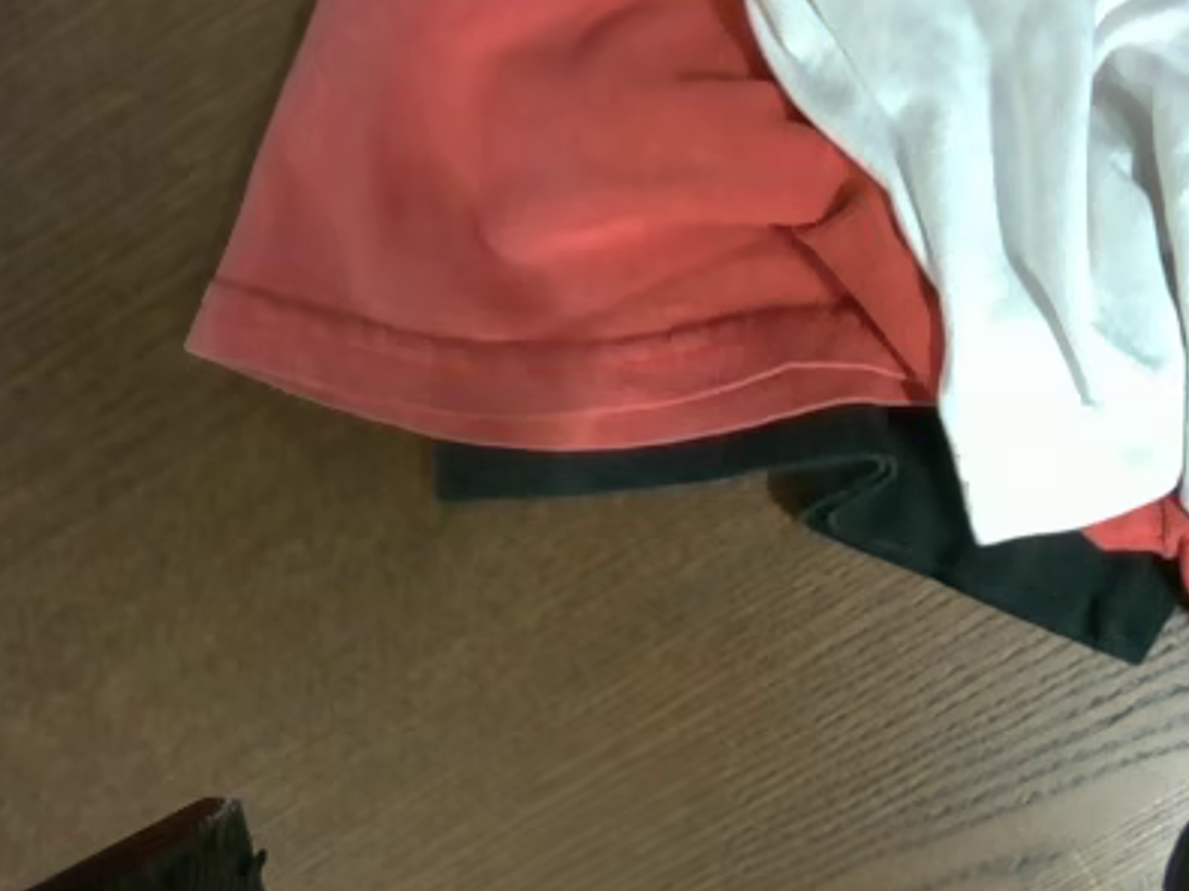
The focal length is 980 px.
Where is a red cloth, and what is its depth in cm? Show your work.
Location: (570, 257)
Edges: (245, 204), (886, 204)
Size in pixels = 886 − 245 = 641 px
Actual size ≈ 13.0 cm
Distance from the camera = focal length × actual size ÷ size in pixels = 980 × 13.0 ÷ 641 = 19.9 cm
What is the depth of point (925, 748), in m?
0.21
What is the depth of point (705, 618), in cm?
20.8
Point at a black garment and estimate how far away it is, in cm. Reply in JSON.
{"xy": [871, 489], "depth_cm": 19.5}
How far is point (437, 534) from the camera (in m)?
0.21
